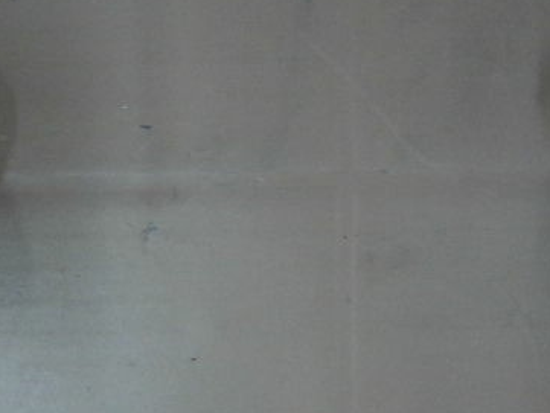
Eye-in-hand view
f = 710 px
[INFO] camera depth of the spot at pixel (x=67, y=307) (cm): 41.8
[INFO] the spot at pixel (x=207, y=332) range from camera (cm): 42.3
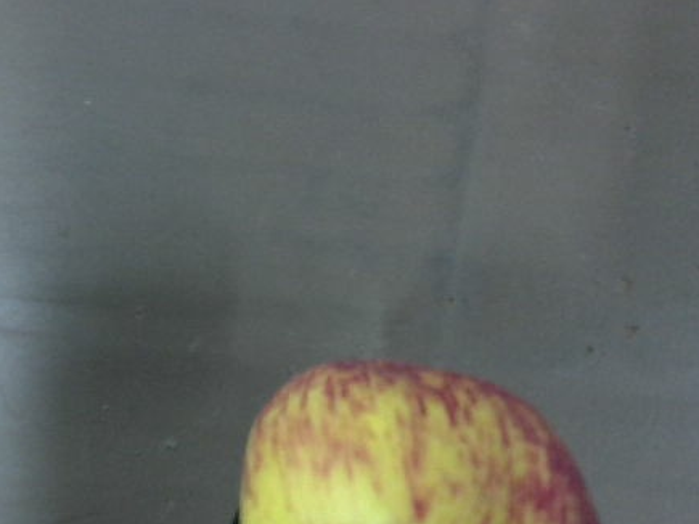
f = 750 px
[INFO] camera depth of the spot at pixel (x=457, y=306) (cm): 21.5
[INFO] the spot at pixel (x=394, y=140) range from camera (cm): 21.0
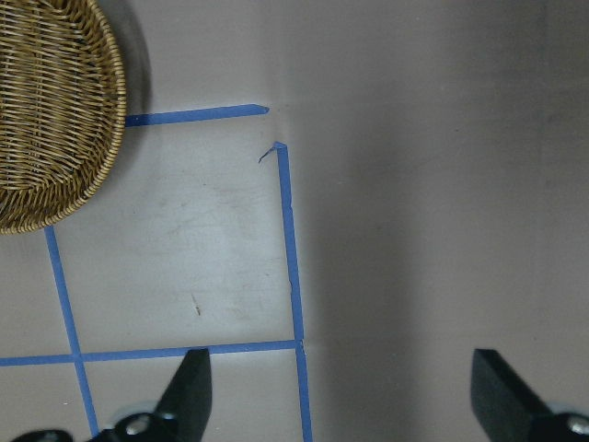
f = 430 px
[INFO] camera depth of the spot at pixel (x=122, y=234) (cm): 41.8
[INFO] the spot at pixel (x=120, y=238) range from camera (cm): 41.9
